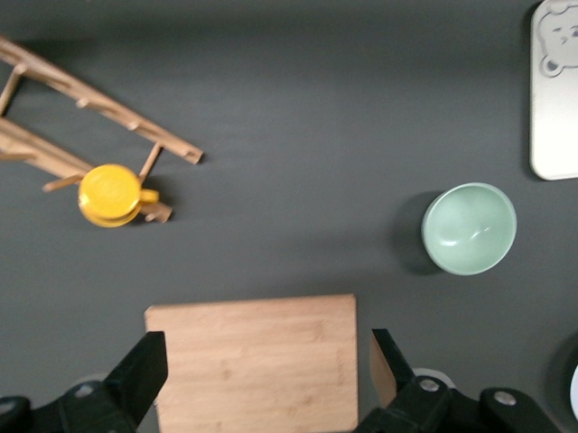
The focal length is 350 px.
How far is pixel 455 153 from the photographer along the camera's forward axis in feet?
1.771

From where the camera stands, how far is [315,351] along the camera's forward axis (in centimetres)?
56.3

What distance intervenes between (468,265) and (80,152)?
607 millimetres

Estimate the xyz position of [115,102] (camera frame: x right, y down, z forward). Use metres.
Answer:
(-0.259, -0.173, 0.510)

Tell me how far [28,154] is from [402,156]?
20.10 inches

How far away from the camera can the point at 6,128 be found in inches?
19.05

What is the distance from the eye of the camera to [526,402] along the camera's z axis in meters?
0.095

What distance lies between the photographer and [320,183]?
539mm

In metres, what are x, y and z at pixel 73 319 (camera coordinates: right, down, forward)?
(-0.349, 0.159, 0.555)

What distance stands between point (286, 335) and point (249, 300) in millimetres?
80

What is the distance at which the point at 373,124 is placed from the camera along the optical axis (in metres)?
0.529

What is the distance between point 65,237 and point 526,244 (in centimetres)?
73.3

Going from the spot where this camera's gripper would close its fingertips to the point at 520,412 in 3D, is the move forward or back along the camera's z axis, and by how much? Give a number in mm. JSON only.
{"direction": "back", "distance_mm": 74}

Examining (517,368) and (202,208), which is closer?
(202,208)

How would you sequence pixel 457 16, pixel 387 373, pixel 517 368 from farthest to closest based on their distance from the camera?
pixel 517 368 > pixel 457 16 > pixel 387 373

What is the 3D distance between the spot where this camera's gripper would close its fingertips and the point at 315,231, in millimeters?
391

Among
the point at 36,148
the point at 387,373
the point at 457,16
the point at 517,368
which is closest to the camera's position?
the point at 387,373

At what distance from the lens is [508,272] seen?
1.877 feet

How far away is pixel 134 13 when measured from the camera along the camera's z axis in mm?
493

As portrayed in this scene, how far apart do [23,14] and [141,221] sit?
32.6 centimetres

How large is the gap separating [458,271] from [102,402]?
0.520 m

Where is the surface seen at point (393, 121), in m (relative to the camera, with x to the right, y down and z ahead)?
(0.154, -0.150, 0.529)

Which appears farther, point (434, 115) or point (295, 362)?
point (295, 362)

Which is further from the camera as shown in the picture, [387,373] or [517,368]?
[517,368]

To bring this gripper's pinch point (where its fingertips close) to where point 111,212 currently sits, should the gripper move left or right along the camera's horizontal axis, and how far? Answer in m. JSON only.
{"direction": "left", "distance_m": 0.209}

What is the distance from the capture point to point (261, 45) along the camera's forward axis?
19.93 inches

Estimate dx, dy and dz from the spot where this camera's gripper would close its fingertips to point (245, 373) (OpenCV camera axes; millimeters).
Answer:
(-65, 188, 402)
